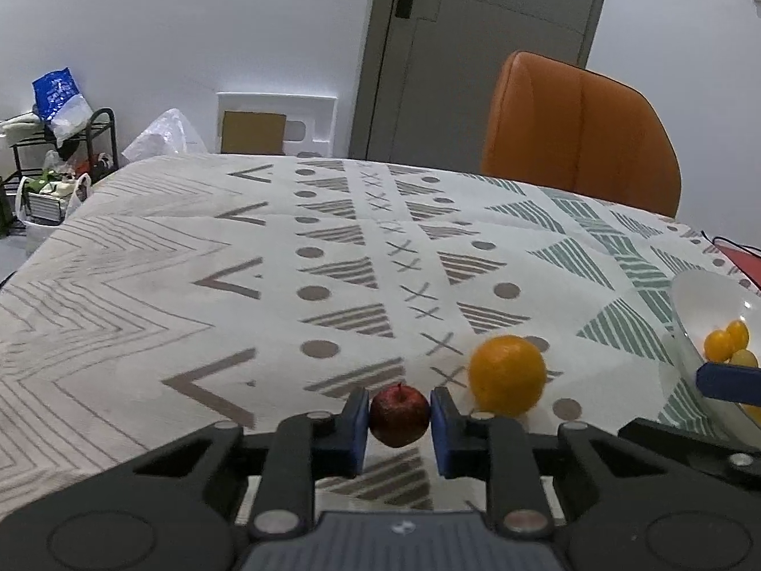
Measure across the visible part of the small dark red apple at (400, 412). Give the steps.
True span ≈ 2.0 cm
Edge pixels: (375, 438), (421, 393)
Span in the image = √((421 - 375)² + (438 - 393)²) = 64 px
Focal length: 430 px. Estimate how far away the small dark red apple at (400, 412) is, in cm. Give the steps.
Distance = focal length × true span / span in the image = 430 × 2.0 / 64 = 13.4 cm
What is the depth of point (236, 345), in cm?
20.0
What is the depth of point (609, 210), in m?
0.47
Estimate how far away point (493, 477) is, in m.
0.07
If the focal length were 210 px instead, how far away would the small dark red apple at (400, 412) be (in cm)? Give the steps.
Distance = focal length × true span / span in the image = 210 × 2.0 / 64 = 6.6 cm
